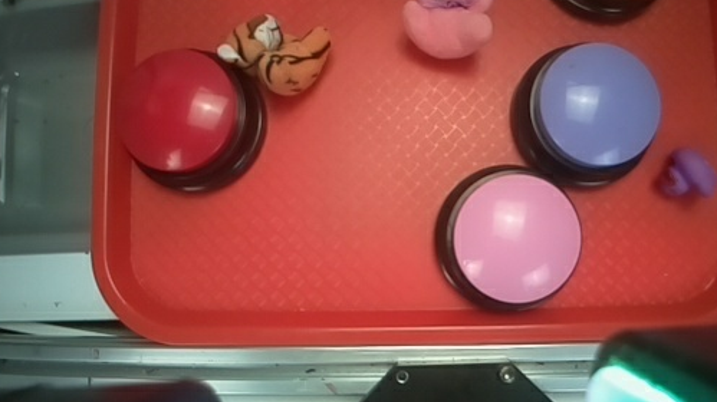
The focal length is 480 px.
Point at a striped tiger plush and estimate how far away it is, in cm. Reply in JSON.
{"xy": [279, 52], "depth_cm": 27.7}
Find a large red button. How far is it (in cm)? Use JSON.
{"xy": [181, 118], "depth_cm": 26.5}
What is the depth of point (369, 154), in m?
0.297
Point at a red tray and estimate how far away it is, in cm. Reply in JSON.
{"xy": [367, 273], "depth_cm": 29.4}
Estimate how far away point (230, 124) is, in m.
0.270
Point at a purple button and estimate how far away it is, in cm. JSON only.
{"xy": [597, 105], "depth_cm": 26.3}
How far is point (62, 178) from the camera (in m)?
0.294
